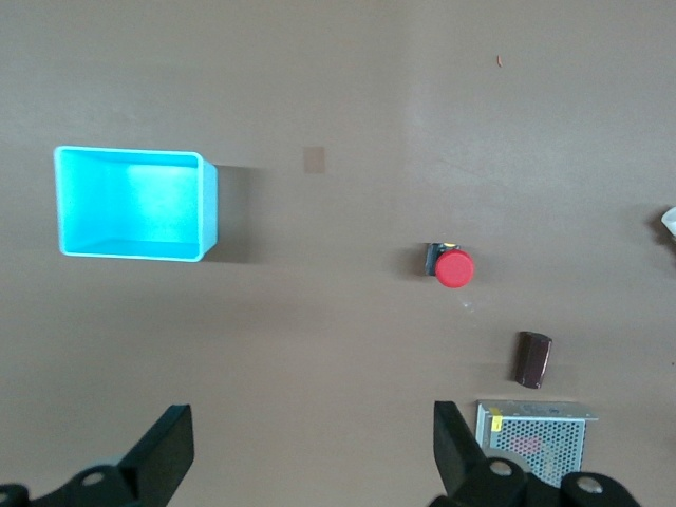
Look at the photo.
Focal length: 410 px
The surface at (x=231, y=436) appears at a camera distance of 0.515 m.
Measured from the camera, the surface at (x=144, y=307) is 0.490 m away.
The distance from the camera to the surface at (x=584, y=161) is 0.460 m.
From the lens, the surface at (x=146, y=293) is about 0.487 m away.
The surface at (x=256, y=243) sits 0.478 m from the camera.
